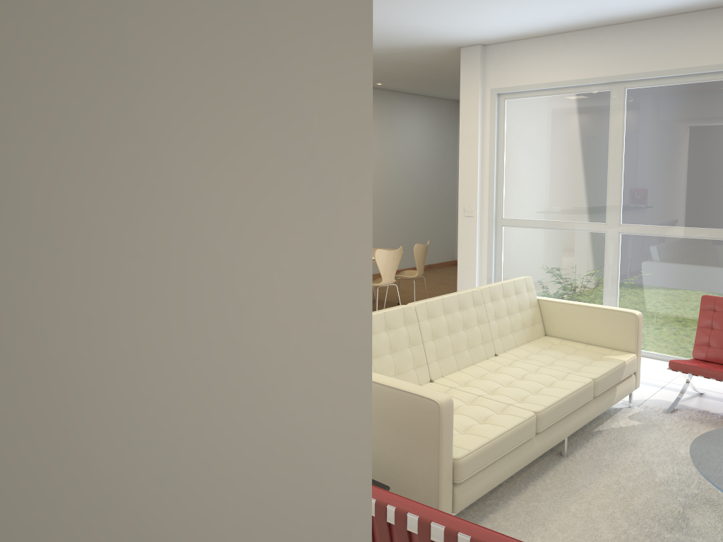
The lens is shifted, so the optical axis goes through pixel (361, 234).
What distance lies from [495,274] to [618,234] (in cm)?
147

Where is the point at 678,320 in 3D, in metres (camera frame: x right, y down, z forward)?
(2.95, 0.81, 5.83)

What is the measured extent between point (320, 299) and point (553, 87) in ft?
21.9

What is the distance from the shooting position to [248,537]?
0.71ft

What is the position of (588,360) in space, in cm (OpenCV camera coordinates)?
(161, 90, 443)

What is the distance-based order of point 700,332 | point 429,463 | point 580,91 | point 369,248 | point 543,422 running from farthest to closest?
1. point 580,91
2. point 700,332
3. point 543,422
4. point 429,463
5. point 369,248

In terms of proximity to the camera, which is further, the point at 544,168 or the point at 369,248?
the point at 544,168

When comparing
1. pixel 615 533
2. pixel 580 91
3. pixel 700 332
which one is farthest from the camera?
pixel 580 91

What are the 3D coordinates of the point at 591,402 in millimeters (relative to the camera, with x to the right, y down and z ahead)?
(1485, 1089, 4038)

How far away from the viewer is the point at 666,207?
19.1ft

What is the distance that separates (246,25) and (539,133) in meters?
6.79

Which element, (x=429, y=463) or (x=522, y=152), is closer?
(x=429, y=463)

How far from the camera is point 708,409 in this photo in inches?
184

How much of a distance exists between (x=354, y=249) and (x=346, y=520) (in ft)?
0.36

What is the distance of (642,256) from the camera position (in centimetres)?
601

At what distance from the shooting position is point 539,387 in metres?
3.88

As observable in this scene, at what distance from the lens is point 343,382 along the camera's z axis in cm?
25

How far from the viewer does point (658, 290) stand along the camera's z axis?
5929 millimetres

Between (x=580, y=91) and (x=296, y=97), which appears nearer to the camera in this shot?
(x=296, y=97)

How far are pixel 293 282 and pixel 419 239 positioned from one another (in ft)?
36.9

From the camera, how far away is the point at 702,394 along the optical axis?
500 centimetres

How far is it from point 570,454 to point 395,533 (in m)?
2.47

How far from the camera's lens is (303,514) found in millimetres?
235
